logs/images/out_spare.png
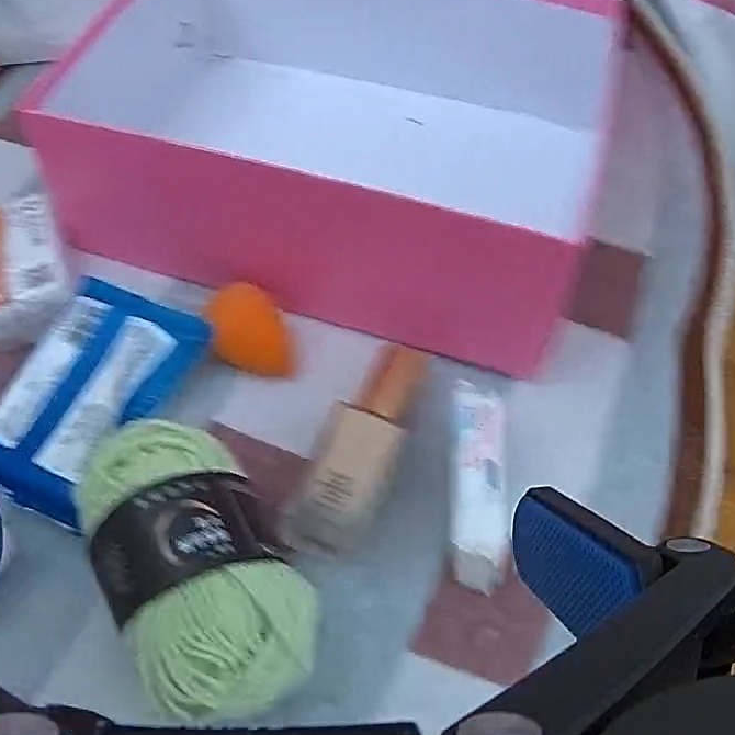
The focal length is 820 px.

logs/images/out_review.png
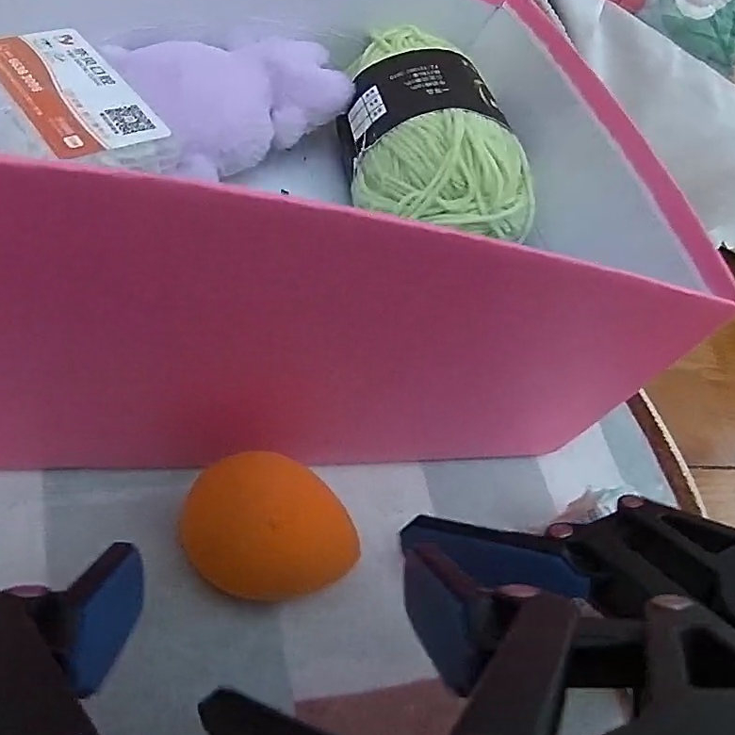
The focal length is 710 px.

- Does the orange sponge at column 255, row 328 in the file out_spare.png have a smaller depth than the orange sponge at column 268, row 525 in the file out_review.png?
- No.
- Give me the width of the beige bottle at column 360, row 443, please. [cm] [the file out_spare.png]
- About 3.8 cm.
